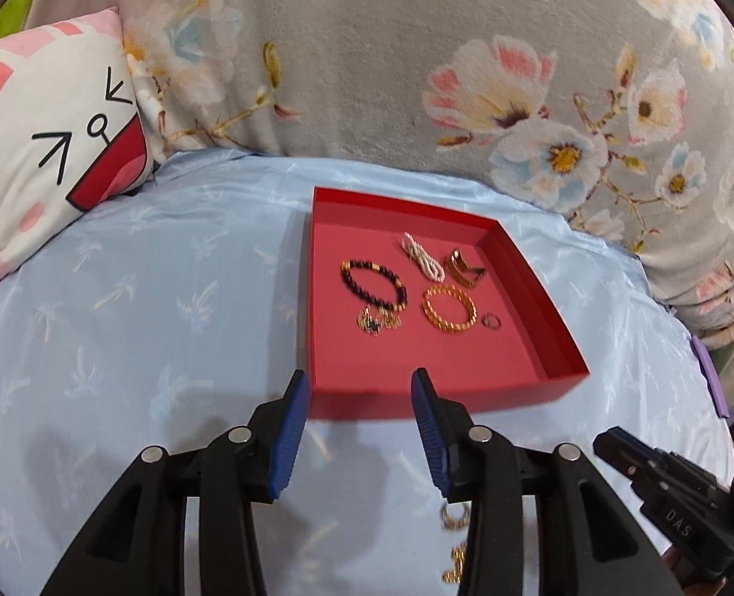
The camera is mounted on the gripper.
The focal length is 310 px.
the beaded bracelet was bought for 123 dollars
- Has the gold cuff near x=463, y=267 got more than 0.6 metres of space between it and the camera? Return JSON.
- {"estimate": false}
- What's the distance to the gold charm near x=376, y=321 from the camera position (meters)? Return JSON.
- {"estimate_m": 0.268}
- Work out how far the grey floral blanket near x=409, y=61 is from the camera's viewpoint. Measure in meters. Return JSON.
- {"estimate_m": 0.319}
- Compute the depth of the red tray near x=534, y=291 in camera coordinates. Measure in meters. Return JSON.
- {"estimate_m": 0.304}
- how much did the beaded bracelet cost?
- 123 dollars
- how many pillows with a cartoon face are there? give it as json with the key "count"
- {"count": 1}
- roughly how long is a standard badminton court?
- a standard badminton court is about 13.4 metres long.
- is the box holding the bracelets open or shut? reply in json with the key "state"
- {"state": "open"}
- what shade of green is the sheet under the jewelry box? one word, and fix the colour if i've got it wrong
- blue
